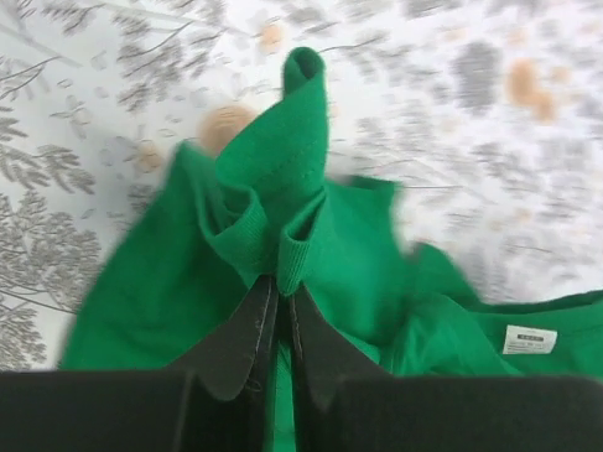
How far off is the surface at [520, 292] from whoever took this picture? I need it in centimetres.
The depth is 47 cm.

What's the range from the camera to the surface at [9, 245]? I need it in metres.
The surface at [9, 245] sits about 0.24 m away.

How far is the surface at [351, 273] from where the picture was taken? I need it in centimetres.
34 cm from the camera.

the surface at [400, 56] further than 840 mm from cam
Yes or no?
No.

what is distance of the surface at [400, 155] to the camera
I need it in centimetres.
It's 37 cm away.

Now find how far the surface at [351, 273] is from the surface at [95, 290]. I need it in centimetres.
My estimate is 16 cm.

